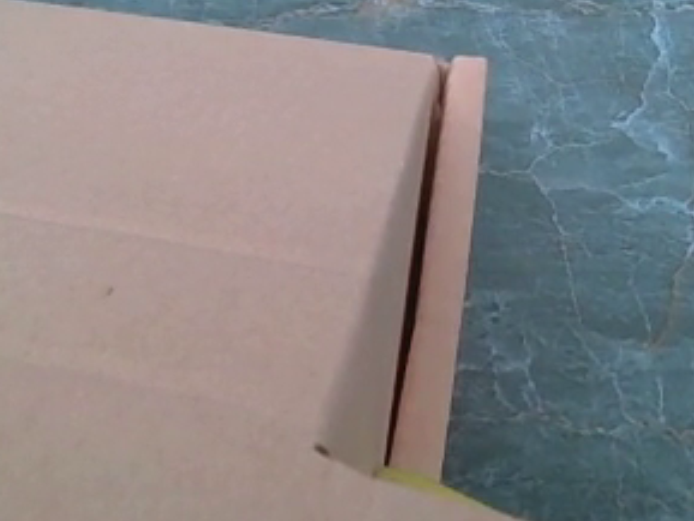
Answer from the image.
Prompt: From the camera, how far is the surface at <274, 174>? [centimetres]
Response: Approx. 11.7 centimetres.

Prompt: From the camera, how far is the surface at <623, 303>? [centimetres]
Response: Approx. 16.6 centimetres.

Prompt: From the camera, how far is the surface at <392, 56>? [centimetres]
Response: Approx. 14.5 centimetres.

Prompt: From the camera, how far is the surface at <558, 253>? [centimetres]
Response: Approx. 17.3 centimetres.

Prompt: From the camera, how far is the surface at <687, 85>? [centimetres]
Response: Approx. 19.8 centimetres.

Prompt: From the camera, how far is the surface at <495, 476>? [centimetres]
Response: Approx. 14.8 centimetres.

